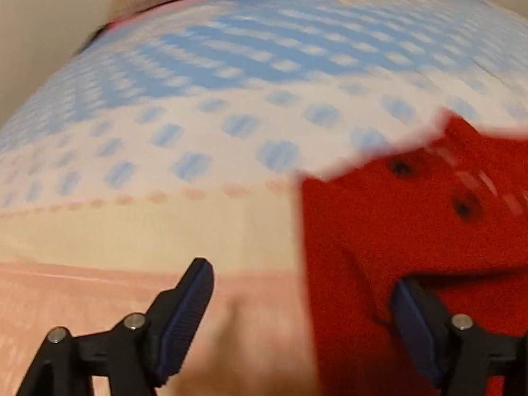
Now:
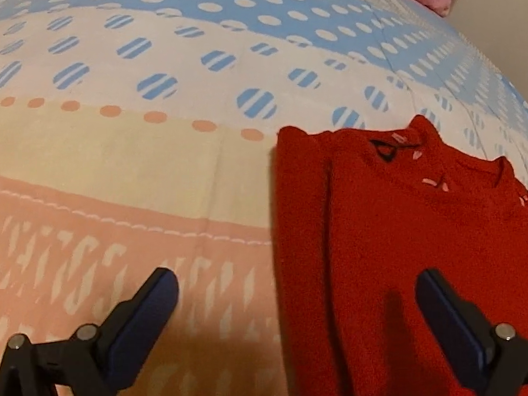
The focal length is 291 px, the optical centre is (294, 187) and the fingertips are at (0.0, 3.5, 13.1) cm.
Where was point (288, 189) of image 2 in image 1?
[310, 237]
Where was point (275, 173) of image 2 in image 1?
[301, 219]
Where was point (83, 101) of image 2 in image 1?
[134, 194]
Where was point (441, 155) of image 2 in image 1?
[476, 148]
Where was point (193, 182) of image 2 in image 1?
[230, 242]
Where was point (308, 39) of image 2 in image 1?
[325, 71]
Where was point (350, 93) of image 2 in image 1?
[372, 112]
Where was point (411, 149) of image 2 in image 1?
[439, 154]
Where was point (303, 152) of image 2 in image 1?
[322, 199]
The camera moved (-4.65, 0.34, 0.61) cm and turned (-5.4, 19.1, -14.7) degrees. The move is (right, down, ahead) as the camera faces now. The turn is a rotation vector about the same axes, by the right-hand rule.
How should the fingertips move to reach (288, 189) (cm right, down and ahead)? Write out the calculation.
Same point in image 1: (310, 237)
Lens distortion: small
Without the rotation = (310, 237) rotated by (5.4, -19.1, 14.7) degrees = (202, 200)
Disparity in x = 202 - 288 = -86 px
Pixels from centre = 202 - 294 = -92 px
Depth = (focal length * move right - pixels from centre * move ahead) / disparity = (291 * (-4.65) - (-92) * 0.61) / (-86) = (-1353.15 - (-56.12)) / (-86) = -1297.03 / (-86) = 15.1 cm
Right of the camera = (x - centre x) * depth / focal length = (288 - 294) * 15.1 / 291 = -0.3 cm
Down from the camera = (y - centre y) * depth / focal length = (189 - 187) * 15.1 / 291 = 0.1 cm
From the fingertips = (right, down, depth) - fingertips = (-0.3, 0.1, 15.1) - (0.0, 3.5, 13.1) = (-0.3, -3.4, 2.0) cm
Between the fingers? no
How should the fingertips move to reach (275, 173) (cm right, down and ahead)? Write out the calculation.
Same point in image 1: (301, 219)
Lens distortion: small
Without the rotation = (301, 219) rotated by (5.4, -19.1, 14.7) degrees = (197, 180)
Disparity in x = 197 - 275 = -78 px
Pixels from centre = 197 - 294 = -97 px
Depth = (focal length * move right - pixels from centre * move ahead) / disparity = (291 * (-4.65) - (-97) * 0.61) / (-78) = (-1353.15 - (-59.17)) / (-78) = -1293.98 / (-78) = 16.6 cm
Right of the camera = (x - centre x) * depth / focal length = (275 - 294) * 16.6 / 291 = -1.1 cm
Down from the camera = (y - centre y) * depth / focal length = (173 - 187) * 16.6 / 291 = -0.8 cm
From the fingertips = (right, down, depth) - fingertips = (-1.1, -0.8, 16.6) - (0.0, 3.5, 13.1) = (-1.1, -4.3, 3.5) cm
Between the fingers? no
